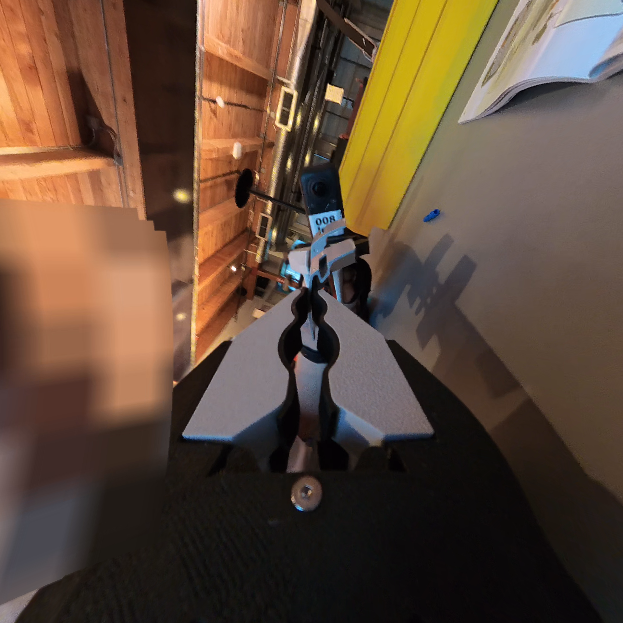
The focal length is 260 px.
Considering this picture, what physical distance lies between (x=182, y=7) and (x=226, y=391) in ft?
10.586

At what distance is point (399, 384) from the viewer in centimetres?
7.8

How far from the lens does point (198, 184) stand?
2859 millimetres

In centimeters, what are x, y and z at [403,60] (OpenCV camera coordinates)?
(10.7, -29.0, 30.2)

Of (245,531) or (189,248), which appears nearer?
(245,531)

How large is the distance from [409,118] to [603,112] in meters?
0.298

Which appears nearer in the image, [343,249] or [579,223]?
[579,223]

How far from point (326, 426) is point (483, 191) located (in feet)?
0.543

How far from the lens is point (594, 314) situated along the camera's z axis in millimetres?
71

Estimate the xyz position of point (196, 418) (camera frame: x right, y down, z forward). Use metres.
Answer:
(-0.030, 0.028, 0.068)

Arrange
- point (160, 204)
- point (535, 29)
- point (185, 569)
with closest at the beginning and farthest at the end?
point (185, 569)
point (535, 29)
point (160, 204)

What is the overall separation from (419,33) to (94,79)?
347.6 cm

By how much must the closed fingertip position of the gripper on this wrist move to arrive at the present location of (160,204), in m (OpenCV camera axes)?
(-1.724, -1.204, 2.832)

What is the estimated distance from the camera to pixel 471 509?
0.051 m

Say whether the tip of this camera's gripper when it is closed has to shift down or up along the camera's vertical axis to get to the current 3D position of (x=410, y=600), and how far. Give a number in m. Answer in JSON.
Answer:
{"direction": "down", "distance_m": 0.056}

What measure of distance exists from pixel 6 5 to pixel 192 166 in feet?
4.577

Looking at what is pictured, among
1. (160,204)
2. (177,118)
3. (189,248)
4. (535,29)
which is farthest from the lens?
(189,248)

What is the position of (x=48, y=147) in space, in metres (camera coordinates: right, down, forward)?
(-2.348, -1.466, 2.331)

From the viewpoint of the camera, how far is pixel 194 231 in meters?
3.150

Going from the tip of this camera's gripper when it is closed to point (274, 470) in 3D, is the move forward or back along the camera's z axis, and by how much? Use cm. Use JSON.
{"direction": "forward", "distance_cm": 5.2}

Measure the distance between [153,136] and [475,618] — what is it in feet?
11.400

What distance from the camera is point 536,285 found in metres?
0.094

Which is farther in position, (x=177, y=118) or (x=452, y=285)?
(x=177, y=118)

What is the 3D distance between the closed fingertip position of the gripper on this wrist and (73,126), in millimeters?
3652

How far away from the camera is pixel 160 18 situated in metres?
2.079

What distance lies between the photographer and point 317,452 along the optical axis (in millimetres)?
234

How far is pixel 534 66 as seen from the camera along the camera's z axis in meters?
0.117
